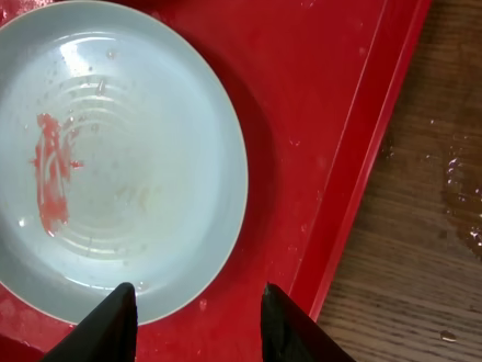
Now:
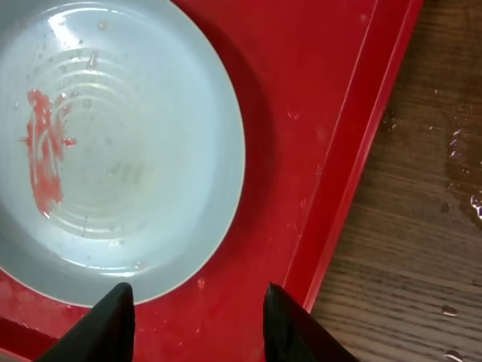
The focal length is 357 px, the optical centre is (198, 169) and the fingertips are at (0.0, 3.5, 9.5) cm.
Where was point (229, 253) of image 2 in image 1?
[231, 277]
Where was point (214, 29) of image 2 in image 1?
[219, 60]
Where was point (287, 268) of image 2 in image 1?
[288, 290]
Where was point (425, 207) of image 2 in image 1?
[423, 233]
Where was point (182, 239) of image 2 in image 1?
[185, 261]
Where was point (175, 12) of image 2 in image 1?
[181, 43]
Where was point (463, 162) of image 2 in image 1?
[460, 190]
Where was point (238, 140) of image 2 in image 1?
[241, 167]
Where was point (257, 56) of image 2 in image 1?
[260, 86]
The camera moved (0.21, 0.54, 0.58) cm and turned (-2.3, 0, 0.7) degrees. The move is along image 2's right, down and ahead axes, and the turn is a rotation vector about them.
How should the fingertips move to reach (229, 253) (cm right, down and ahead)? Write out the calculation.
Same point in image 1: (231, 277)
Lens distortion: small
Without the rotation = (231, 277) rotated by (2.3, 0, -0.7) degrees = (232, 261)
Disparity in y = 261 - 253 = 8 px, too small to triangulate
Depth by eye ~ 20.8 cm
Right of the camera = (x - centre x) * depth / focal length = (229 - 198) * 20.8 / 357 = 1.8 cm
Down from the camera = (y - centre y) * depth / focal length = (253 - 169) * 20.8 / 357 = 4.9 cm
Offset = (right, down, depth) - fingertips = (1.8, 4.9, 20.8) - (0.0, 3.5, 9.5) = (1.8, 1.4, 11.3) cm
Between the fingers? no
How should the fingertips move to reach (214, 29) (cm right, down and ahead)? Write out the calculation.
Same point in image 1: (219, 60)
Lens distortion: small
Without the rotation = (219, 60) rotated by (2.3, 0, -0.7) degrees = (218, 44)
Disparity in y = 44 - 29 = 15 px
Pixels from centre = 44 - 169 = -125 px
Depth = (focal length * move down - pixels from centre * move ahead) / disparity = (357 * 0.54 - (-125) * 0.58) / 15 = (192.78 - (-72.5)) / 15 = 265.28 / 15 = 17.7 cm
Right of the camera = (x - centre x) * depth / focal length = (214 - 198) * 17.7 / 357 = 0.8 cm
Down from the camera = (y - centre y) * depth / focal length = (29 - 169) * 17.7 / 357 = -6.9 cm
Offset = (right, down, depth) - fingertips = (0.8, -6.9, 17.7) - (0.0, 3.5, 9.5) = (0.8, -10.4, 8.2) cm
Between the fingers? no
